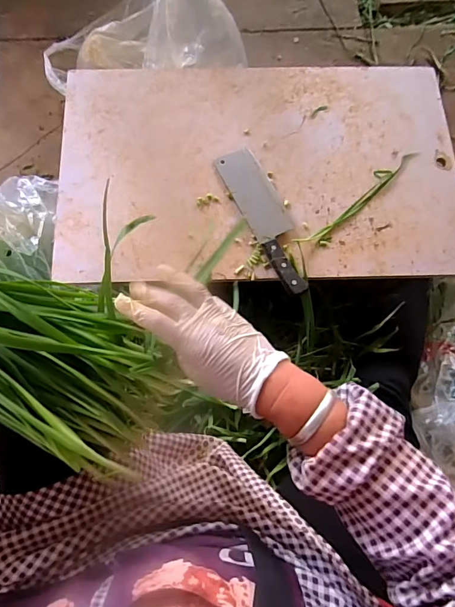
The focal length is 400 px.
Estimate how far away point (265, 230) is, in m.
0.624
